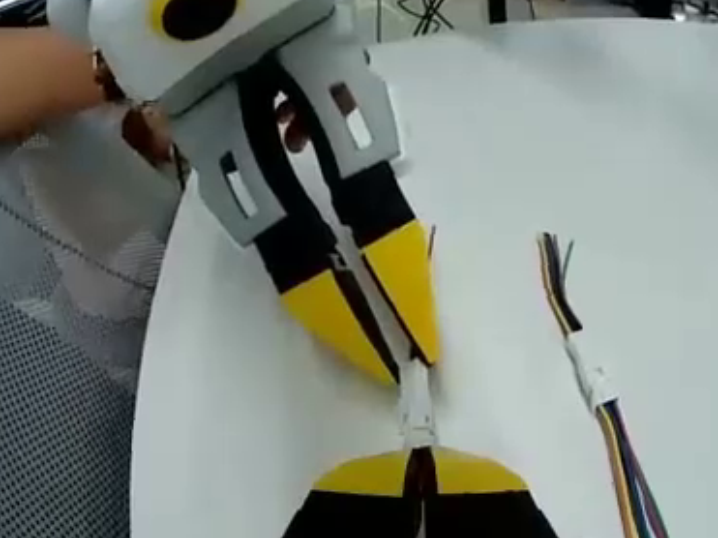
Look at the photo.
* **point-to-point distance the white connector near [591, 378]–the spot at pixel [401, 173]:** 18.3cm
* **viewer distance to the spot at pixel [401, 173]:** 27.1cm
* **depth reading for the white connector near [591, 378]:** 13.4cm
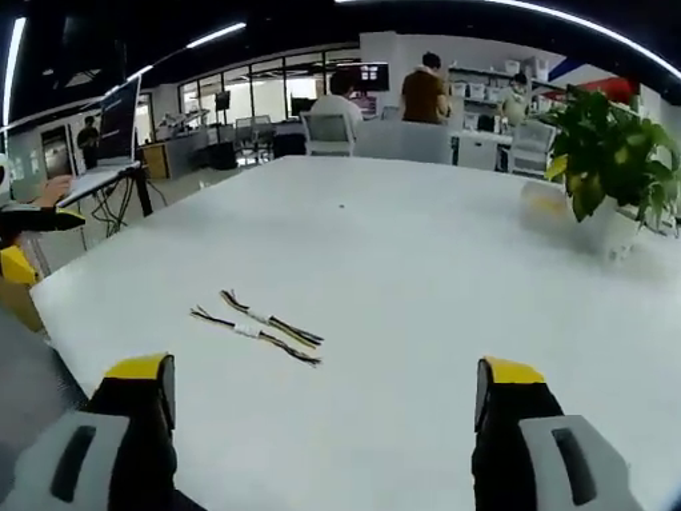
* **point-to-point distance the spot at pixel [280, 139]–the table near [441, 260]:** 464.1cm
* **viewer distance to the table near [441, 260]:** 42.8cm
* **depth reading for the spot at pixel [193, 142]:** 433.4cm
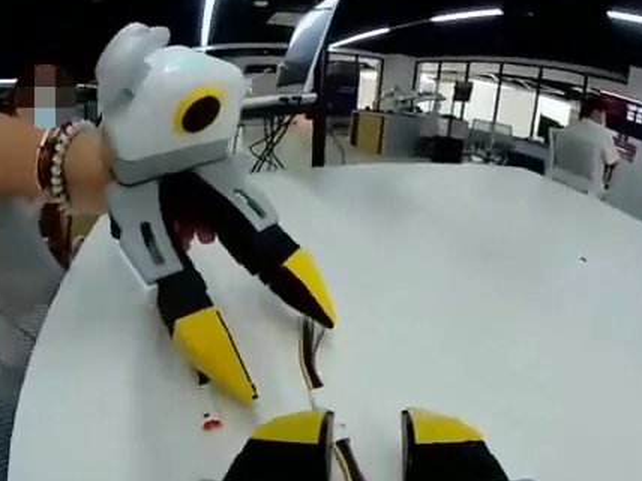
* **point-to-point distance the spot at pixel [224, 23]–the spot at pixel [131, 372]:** 600.2cm
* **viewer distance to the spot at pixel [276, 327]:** 21.1cm
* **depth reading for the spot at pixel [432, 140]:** 469.8cm
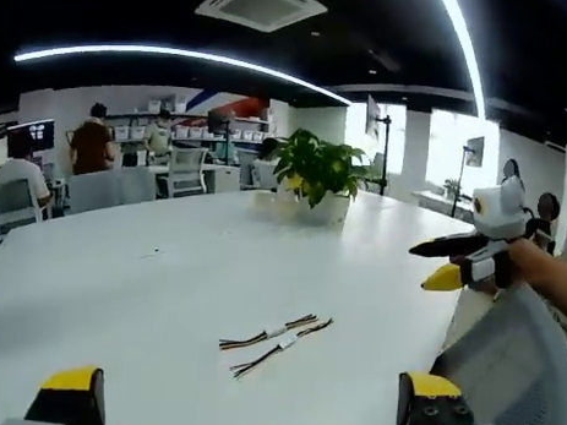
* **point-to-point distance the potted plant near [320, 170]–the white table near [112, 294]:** 69.8cm
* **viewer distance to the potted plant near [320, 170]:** 84.9cm
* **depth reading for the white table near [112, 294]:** 36.5cm
